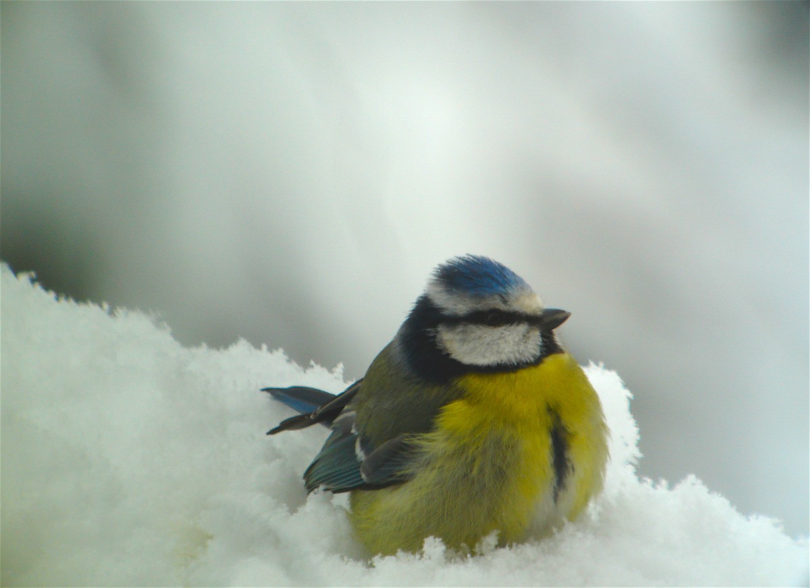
please estimate depth for the bird
Round it.
Looks like 5 inches.
From this photo, how wide is the bird? Round it.
About 2 inches.
